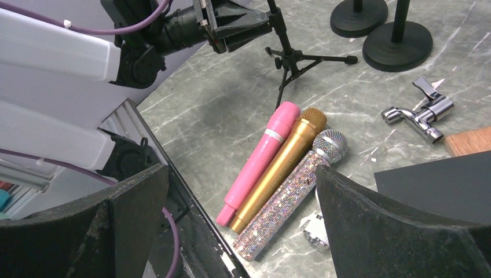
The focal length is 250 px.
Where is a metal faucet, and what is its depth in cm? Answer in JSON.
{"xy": [435, 109], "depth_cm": 35.6}
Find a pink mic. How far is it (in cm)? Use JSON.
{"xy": [287, 113], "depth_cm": 42.5}
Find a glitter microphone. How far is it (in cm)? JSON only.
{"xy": [329, 147], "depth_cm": 36.9}
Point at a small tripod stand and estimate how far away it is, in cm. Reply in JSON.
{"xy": [290, 56], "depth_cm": 44.0}
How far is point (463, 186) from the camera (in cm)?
27.7
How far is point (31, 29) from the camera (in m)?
0.270
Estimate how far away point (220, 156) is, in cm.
48.6
